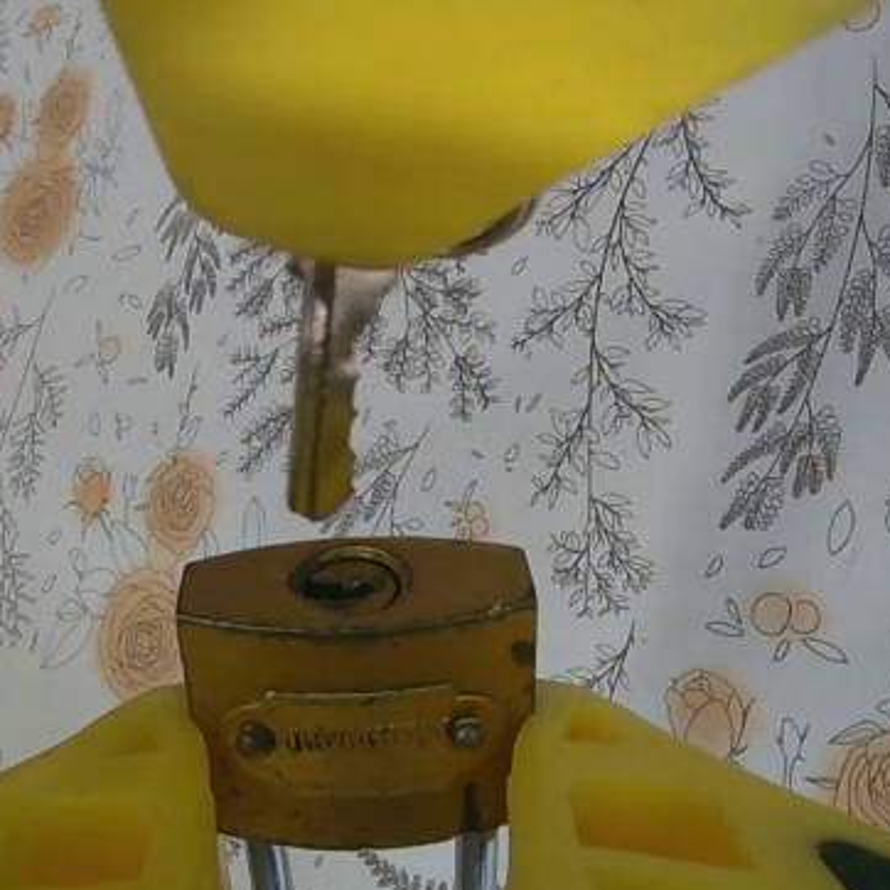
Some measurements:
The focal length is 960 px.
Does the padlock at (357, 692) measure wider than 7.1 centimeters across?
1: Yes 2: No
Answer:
2
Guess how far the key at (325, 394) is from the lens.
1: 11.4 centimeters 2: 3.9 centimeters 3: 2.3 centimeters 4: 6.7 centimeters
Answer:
4
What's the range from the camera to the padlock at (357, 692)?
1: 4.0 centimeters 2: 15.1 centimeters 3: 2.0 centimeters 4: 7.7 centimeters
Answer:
4
